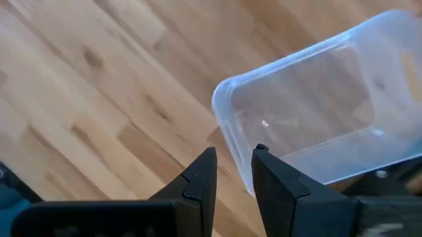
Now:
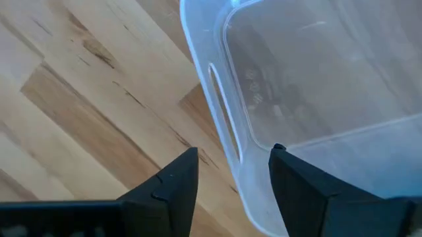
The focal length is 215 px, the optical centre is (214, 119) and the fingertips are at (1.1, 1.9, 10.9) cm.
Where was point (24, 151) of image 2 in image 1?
[114, 174]
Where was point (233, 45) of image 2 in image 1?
[236, 106]
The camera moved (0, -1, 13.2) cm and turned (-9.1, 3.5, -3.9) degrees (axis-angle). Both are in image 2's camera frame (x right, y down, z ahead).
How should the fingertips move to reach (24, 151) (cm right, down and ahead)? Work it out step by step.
In image 1: (114, 174)
Lens distortion: small
Without the rotation = (114, 174) rotated by (9.1, -3.5, 3.9) degrees = (98, 133)
Shift in x = 98 - 24 = 74 px
Pixels from centre = 98 - 214 = -116 px
Depth = (focal length * move right - pixels from centre * move ahead) / shift = (215 * 0 - (-116) * 13.2) / 74 = (0 - (-1531.2)) / 74 = 1531.2 / 74 = 20.7 cm
Right of the camera ≈ -18.5 cm
Down from the camera ≈ 3.2 cm
From the fingertips = (right, down, depth) - fingertips = (-18.5, 3.2, 20.7) - (1.1, 1.9, 10.9) = (-19.6, 1.3, 9.8) cm
Would the fingertips close on that exact spot? no
